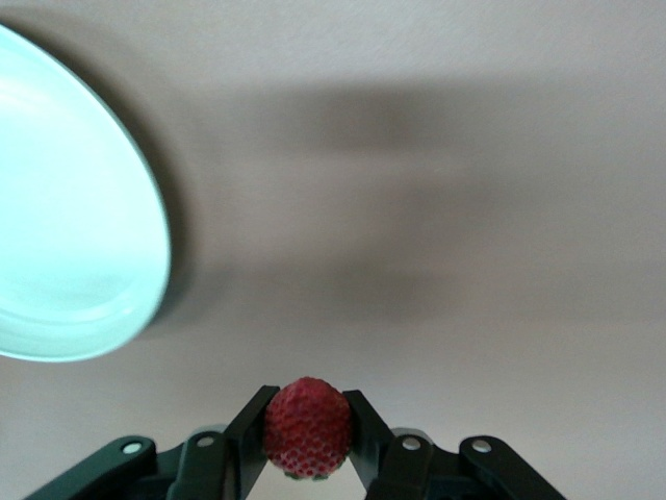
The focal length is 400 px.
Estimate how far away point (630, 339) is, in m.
0.245
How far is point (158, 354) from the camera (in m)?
0.281
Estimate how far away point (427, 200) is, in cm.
21.6
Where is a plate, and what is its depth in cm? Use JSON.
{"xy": [86, 252], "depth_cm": 24.2}
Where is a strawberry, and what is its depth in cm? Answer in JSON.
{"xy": [308, 416], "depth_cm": 13.0}
